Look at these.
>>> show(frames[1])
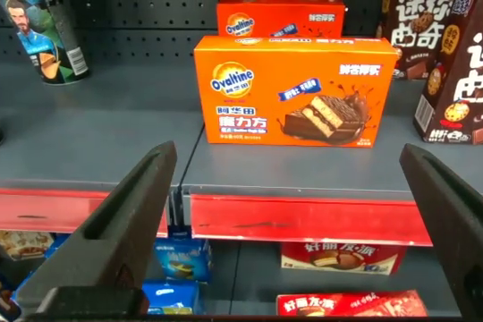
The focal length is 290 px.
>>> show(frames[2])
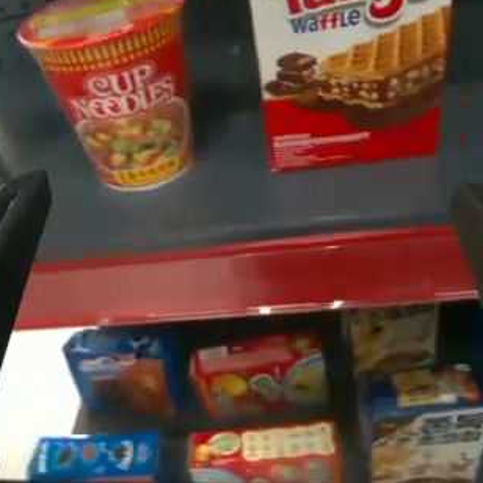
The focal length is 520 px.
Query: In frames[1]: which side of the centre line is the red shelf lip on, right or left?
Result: left
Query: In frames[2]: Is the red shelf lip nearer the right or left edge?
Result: right
